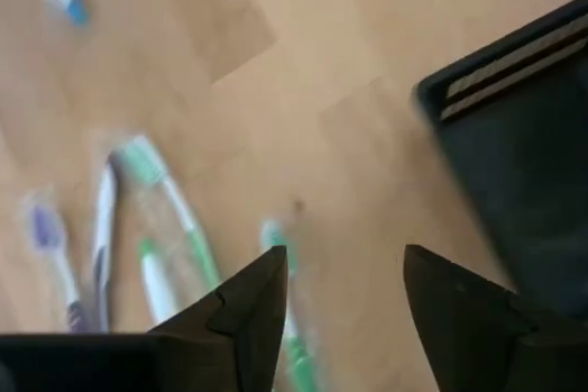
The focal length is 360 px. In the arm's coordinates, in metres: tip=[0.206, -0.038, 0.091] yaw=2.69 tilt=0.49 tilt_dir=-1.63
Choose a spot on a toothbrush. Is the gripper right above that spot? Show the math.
Toothbrush: at (49, 236)
Spot straight below the gripper: (361, 245)
Offset right in the picture ~ -0.193 m
Offset up in the picture ~ 0.004 m
Picture right, in the arm's axes = (cos(yaw), sin(yaw)) = (cos(2.69), sin(2.69)) = (-0.900, 0.436)
Picture up, in the arm's axes = (-sin(yaw), cos(yaw)) = (-0.436, -0.900)
Move = offset right * picture right + offset up * picture up = -0.193 * (-0.900, 0.436) + 0.004 * (-0.436, -0.900) = (0.172, -0.088) m
Goal = tip + move = (0.206, -0.038) + (0.172, -0.088) = (0.378, -0.126) m
Length of the move = sqrt(0.172**2 + (-0.088)**2) = 0.193 m
Lined up (within 0.02 m)? 0.193 >= 0.02, so no
